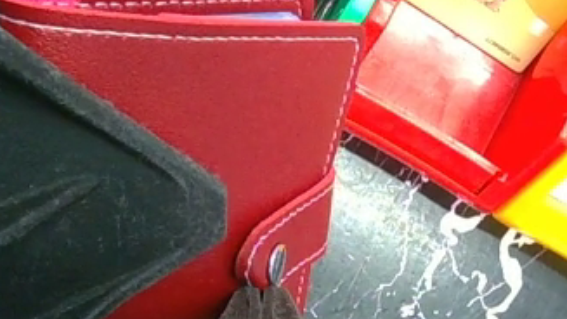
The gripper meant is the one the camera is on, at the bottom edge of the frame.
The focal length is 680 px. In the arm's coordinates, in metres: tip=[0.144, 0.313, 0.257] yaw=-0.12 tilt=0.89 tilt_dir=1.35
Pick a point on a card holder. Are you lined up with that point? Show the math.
Card holder: pixel (243, 87)
Spot straight below the gripper: (215, 260)
Offset right in the picture ≈ -0.006 m (as if seen from straight overhead; perspective puts the point's pixel right of the landing spot)
Offset up in the picture ≈ 0.044 m
Picture right, in the arm's axes = (cos(yaw), sin(yaw)) = (cos(-0.12), sin(-0.12)) = (0.993, -0.120)
Picture up, in the arm's axes = (-sin(yaw), cos(yaw)) = (0.120, 0.993)
Move = offset right · picture right + offset up · picture up = -0.006 · (0.993, -0.120) + 0.044 · (0.120, 0.993) = (-0.001, 0.044) m
Goal = tip + move = (0.144, 0.313) + (-0.001, 0.044) = (0.143, 0.357) m
Distance to move = √((-0.001)² + 0.044²) = 0.044 m
Lined up (within 0.02 m)? 0.044 ≥ 0.02, so no
